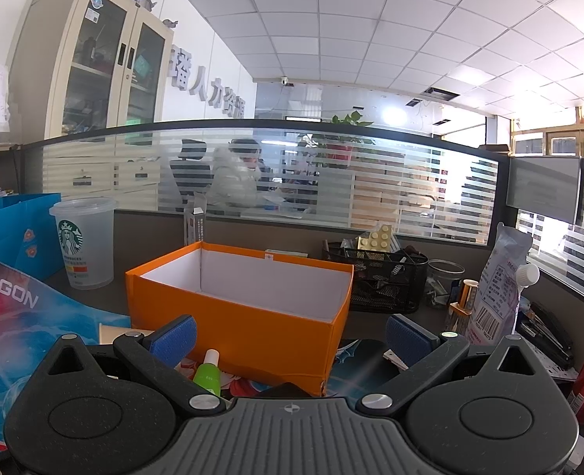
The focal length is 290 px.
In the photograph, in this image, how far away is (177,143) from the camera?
606mm

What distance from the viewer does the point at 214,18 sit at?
7.735 ft

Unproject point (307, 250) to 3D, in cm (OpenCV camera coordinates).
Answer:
(3.3, 2.7, 61.6)

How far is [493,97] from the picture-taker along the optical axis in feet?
11.172

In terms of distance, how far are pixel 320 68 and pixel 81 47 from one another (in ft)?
12.600

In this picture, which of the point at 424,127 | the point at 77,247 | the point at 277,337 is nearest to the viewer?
the point at 277,337

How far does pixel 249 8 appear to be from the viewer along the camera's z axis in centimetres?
219.4

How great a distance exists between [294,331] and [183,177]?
47.7cm

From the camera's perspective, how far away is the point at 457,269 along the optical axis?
56.5 cm

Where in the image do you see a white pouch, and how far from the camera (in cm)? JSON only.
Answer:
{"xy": [505, 285], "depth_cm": 24.8}

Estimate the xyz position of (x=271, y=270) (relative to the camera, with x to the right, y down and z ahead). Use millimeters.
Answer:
(-35, 55, 490)

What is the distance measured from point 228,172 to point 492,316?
54.8 cm

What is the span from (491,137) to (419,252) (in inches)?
212.12

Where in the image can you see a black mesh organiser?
(379,277)

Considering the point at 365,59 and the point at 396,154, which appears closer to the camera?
the point at 396,154

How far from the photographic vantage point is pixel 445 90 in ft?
12.501

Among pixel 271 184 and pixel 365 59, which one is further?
pixel 365 59

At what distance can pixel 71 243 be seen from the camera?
0.449 metres

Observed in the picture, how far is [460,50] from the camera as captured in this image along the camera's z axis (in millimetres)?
2387
